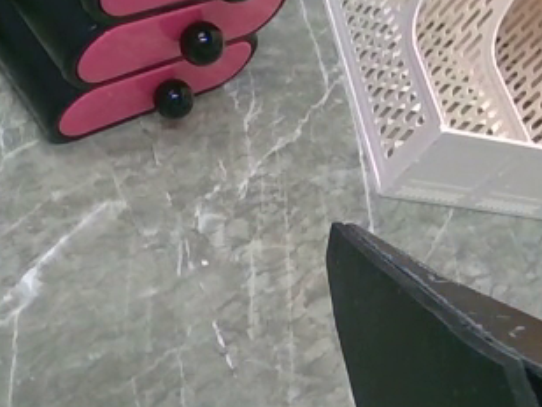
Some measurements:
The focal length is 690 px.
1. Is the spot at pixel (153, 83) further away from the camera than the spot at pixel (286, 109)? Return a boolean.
false
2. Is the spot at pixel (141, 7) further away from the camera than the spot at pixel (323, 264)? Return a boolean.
false
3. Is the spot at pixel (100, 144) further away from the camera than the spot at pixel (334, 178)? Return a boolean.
false
